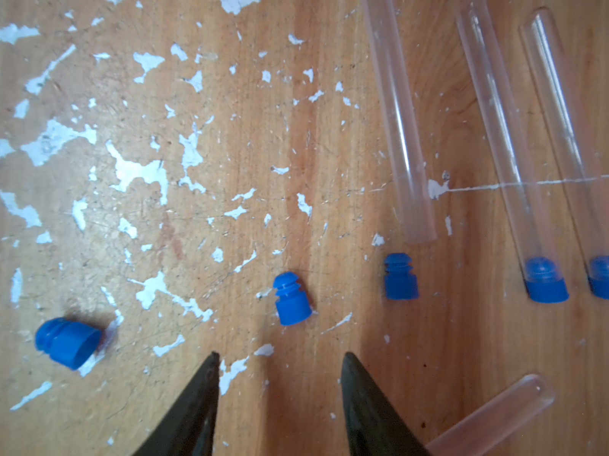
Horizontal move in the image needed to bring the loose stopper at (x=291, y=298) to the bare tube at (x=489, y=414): right.
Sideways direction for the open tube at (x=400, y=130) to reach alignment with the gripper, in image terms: left.
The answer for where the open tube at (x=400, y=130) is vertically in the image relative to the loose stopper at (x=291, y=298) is up.
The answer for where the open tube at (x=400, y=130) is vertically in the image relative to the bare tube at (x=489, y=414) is up.
